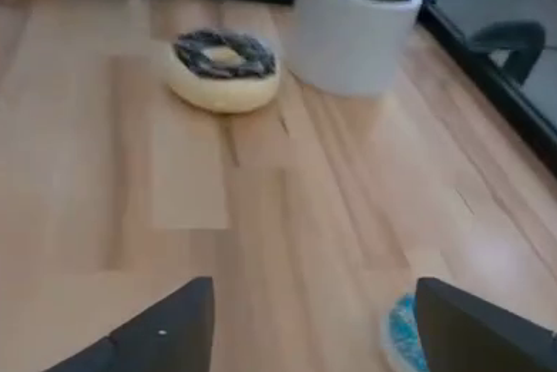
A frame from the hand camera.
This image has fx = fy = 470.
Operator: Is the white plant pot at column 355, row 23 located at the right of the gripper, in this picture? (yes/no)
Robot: yes
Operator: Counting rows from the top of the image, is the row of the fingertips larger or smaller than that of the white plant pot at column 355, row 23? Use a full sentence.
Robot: The row number is larger for the fingertips.
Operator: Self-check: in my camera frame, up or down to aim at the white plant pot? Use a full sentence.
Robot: To be aimed dead at the white plant pot, I should move in my camera view up.
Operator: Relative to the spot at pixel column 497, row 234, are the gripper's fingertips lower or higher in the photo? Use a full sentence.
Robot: The gripper's fingertips are lower in the photo.
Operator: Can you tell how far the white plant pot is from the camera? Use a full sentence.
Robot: The camera sees the white plant pot at a depth of 33.1 centimetres.
